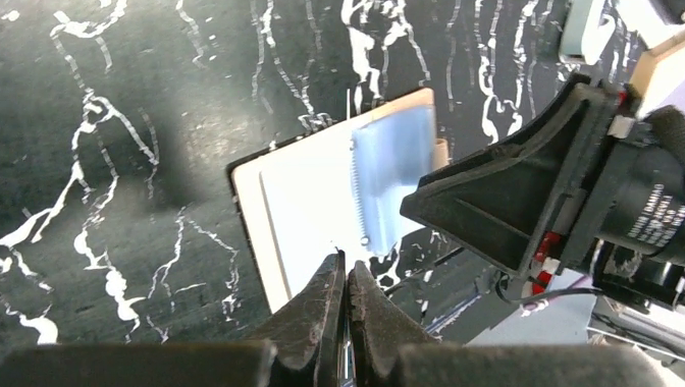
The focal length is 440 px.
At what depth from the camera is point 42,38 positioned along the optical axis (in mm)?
167

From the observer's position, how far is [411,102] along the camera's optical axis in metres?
0.304

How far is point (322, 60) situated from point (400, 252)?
16.4 centimetres

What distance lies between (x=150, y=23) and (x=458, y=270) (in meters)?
0.328

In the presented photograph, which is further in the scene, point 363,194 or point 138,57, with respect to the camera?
point 363,194

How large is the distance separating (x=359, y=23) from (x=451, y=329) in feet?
1.012

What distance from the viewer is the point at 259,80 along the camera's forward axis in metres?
0.230

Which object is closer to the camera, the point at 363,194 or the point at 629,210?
the point at 629,210

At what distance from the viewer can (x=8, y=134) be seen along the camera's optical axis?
168 mm

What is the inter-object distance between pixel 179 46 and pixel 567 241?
0.211 meters

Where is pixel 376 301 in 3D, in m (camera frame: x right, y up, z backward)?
(0.008, -0.024, -0.097)

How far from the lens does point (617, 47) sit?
20.29 inches

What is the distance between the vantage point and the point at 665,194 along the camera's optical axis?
0.201 meters

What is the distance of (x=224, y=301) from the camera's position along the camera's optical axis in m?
0.251

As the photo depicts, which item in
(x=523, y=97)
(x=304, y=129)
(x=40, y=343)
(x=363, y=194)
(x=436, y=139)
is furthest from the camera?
(x=523, y=97)

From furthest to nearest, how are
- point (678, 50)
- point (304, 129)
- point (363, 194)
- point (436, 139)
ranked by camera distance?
point (436, 139) > point (363, 194) > point (304, 129) > point (678, 50)

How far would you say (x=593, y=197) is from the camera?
0.205 metres

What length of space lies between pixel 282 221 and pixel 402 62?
0.432 feet

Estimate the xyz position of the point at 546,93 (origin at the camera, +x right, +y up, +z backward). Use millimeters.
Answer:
(203, 100, -434)

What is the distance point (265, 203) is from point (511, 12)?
261 millimetres

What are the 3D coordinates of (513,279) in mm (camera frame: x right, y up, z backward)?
(192, -97, -486)

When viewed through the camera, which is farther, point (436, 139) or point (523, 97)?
point (523, 97)

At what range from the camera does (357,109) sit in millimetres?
278
